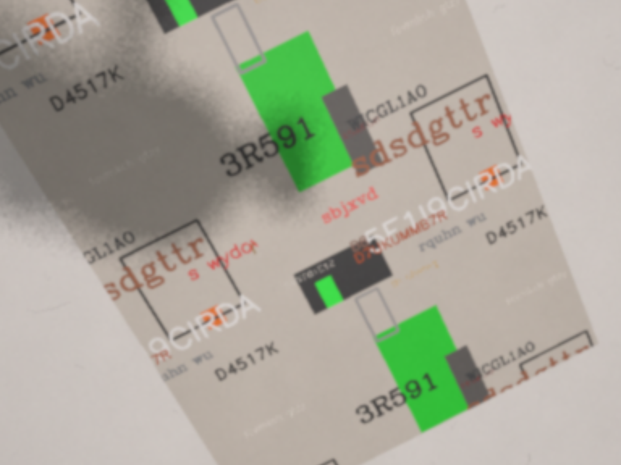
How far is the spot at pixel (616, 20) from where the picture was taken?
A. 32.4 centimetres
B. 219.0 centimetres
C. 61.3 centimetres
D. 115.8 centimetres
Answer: A.
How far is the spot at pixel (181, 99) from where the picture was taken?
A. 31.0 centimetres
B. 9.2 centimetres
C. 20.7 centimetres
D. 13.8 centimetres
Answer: A.
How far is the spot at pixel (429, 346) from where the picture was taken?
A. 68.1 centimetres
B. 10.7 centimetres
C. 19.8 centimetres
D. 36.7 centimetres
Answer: D.
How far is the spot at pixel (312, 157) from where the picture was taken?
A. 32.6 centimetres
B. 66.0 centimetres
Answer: A.
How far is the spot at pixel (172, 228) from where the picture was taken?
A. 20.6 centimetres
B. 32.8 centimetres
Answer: B.
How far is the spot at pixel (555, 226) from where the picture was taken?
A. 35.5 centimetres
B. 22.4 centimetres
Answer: A.
